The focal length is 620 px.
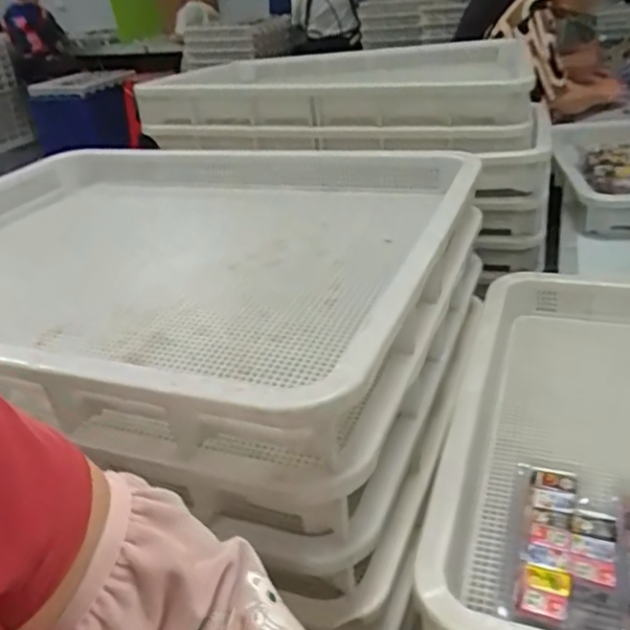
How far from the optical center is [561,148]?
1.37m

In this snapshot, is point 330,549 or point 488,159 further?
point 488,159

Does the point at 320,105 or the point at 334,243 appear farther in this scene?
the point at 320,105

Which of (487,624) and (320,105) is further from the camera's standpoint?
(320,105)

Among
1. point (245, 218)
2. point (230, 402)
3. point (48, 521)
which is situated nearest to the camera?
point (48, 521)

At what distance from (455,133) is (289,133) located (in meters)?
0.24

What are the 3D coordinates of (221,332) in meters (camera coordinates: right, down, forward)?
(-0.076, 0.014, 0.505)

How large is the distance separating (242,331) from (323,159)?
0.39 m

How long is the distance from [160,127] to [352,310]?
64.3cm

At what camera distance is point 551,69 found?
137.8 centimetres

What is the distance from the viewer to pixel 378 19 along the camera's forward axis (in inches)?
103.70

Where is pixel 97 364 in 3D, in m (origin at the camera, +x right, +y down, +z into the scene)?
(-0.140, 0.032, 0.401)

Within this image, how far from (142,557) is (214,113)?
812 mm

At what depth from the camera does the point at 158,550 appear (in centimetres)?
28.3

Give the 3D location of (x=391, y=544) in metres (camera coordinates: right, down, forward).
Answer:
(0.056, 0.170, 0.461)

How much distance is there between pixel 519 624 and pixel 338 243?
0.37 metres

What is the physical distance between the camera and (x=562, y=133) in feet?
4.35

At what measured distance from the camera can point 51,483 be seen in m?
0.26

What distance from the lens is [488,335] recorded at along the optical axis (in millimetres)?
657

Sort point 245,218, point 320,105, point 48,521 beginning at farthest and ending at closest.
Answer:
point 320,105 > point 245,218 > point 48,521

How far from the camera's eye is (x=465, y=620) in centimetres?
37.1

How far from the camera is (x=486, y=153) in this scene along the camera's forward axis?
83.3 centimetres

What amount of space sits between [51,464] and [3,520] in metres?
0.03
